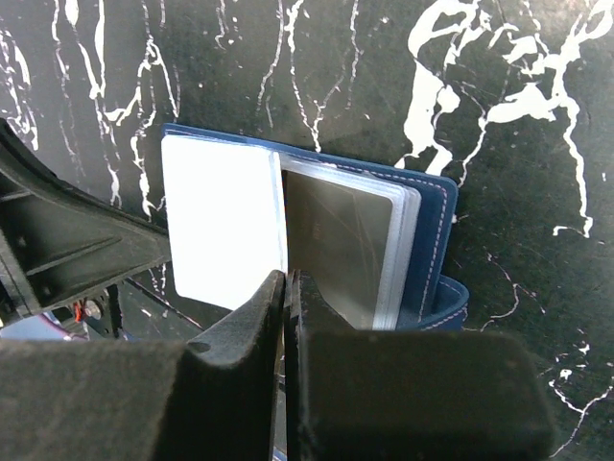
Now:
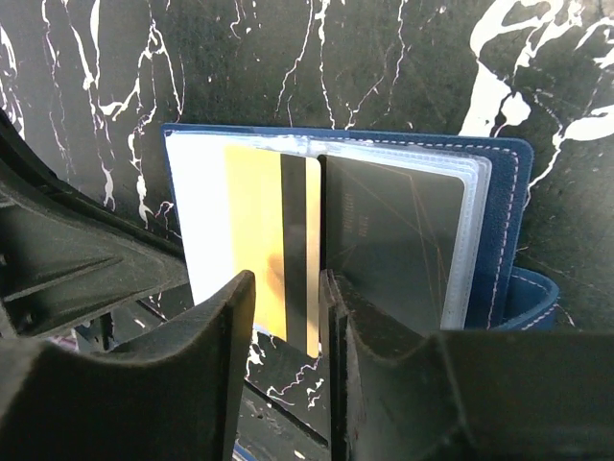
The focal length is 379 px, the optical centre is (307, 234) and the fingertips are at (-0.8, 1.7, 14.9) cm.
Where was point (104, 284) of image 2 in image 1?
[107, 261]
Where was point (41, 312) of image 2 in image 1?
[57, 286]
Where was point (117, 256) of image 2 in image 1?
[117, 236]
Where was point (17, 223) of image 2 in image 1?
[33, 210]
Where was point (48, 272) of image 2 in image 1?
[60, 252]
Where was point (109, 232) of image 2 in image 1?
[109, 216]
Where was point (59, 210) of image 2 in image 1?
[67, 199]
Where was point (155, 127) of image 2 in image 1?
[155, 129]
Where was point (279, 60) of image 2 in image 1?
[258, 67]
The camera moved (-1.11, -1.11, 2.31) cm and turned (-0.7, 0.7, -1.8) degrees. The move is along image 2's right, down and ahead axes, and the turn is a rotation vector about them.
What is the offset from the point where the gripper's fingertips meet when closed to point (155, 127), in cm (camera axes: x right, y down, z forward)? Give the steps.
In image 1: (155, 129)
Lens distortion: small
Without the rotation = (155, 129) rotated by (0.7, -0.7, 1.8) degrees = (153, 119)
Disparity in y = 119 - 127 = -8 px, too small to triangulate
Estimated depth ≈ 19.4 cm
Right of the camera = (x - centre x) × depth / focal length = (155 - 307) × 19.4 / 379 = -7.8 cm
Down from the camera = (y - centre y) × depth / focal length = (127 - 234) × 19.4 / 379 = -5.5 cm
Offset = (right, down, depth) - fingertips = (-7.8, -5.5, 19.4) - (-0.8, 1.7, 14.9) = (-7.0, -7.2, 4.5) cm
Between the fingers? no
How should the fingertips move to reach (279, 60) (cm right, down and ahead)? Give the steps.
In image 1: (258, 67)
Lens distortion: small
Without the rotation = (258, 67) rotated by (0.7, -0.7, 1.8) degrees = (258, 60)
Disparity in x = 258 - 279 = -21 px
Pixels from centre = 258 - 307 = -49 px
Depth = (focal length × move right - pixels from centre × move ahead) / disparity = (379 × (-1.11) - (-49) × 2.31) / (-21) = (-420.69 - (-113.19)) / (-21) = -307.5 / (-21) = 14.6 cm
Right of the camera = (x - centre x) × depth / focal length = (279 - 307) × 14.6 / 379 = -1.1 cm
Down from the camera = (y - centre y) × depth / focal length = (60 - 234) × 14.6 / 379 = -6.7 cm
Offset = (right, down, depth) - fingertips = (-1.1, -6.7, 14.6) - (-0.8, 1.7, 14.9) = (-0.3, -8.4, -0.3) cm
Between the fingers? no
